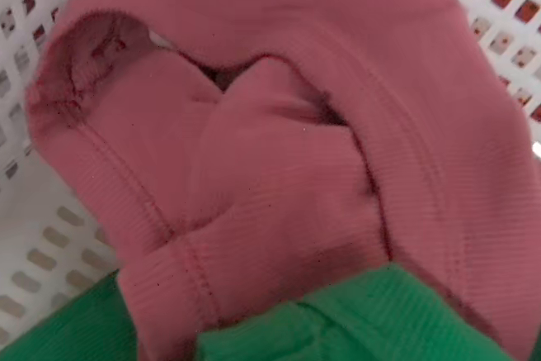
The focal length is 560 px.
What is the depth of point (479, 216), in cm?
15.9
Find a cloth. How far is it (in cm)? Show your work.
Pixel: (354, 161)
Opposite edges: (69, 185), (518, 108)
Size in pixels = √((518 - 69)² + (185 - 108)²) = 456 px
True size ≈ 14.0 cm
Depth = focal length · true size / size in pixels = 560 · 14.0 / 456 = 17.2 cm
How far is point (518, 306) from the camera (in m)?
0.156
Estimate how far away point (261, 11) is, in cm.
18.1
